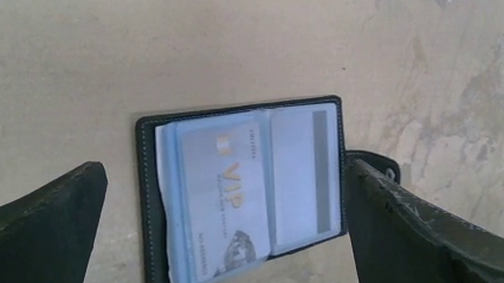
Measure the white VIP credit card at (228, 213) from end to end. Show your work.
Actual size ≈ 8.5 cm
Opposite edges: (218, 128), (235, 268)
Size in pixels = sqrt((235 - 218)^2 + (268 - 128)^2) = 141 px
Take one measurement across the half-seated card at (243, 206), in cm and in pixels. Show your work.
Actual size ≈ 9.9 cm
Opposite edges: (234, 108), (250, 268)
Size in pixels = sqrt((250 - 234)^2 + (268 - 108)^2) = 161 px
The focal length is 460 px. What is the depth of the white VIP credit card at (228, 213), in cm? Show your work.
Depth = focal length * actual size / size in pixels = 460 * 8.5 / 141 = 27.7 cm
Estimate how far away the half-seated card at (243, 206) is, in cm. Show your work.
Depth = focal length * actual size / size in pixels = 460 * 9.9 / 161 = 28.3 cm
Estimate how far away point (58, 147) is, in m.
0.232
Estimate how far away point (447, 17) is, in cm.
42.3
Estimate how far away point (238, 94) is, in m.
0.293
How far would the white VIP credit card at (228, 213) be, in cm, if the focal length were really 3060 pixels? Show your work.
Depth = focal length * actual size / size in pixels = 3060 * 8.5 / 141 = 184.5 cm
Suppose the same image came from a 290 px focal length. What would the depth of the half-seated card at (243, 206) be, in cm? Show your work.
Depth = focal length * actual size / size in pixels = 290 * 9.9 / 161 = 17.8 cm
